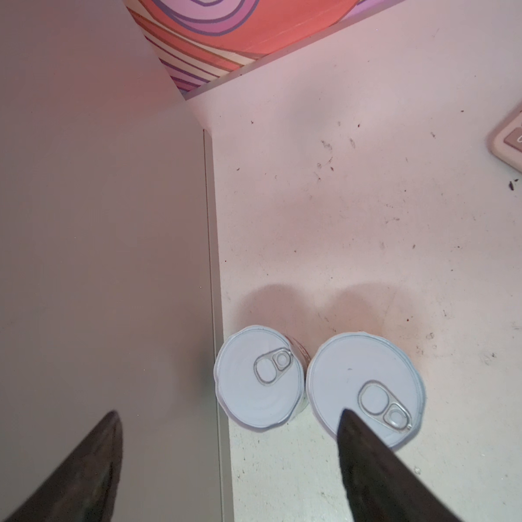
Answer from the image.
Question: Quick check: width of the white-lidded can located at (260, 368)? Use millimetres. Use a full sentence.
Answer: Side to side, the width of the white-lidded can located at (260, 368) is about 74 millimetres.

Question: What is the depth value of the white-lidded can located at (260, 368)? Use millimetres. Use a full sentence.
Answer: The distance from the camera to the white-lidded can located at (260, 368) is 235 millimetres.

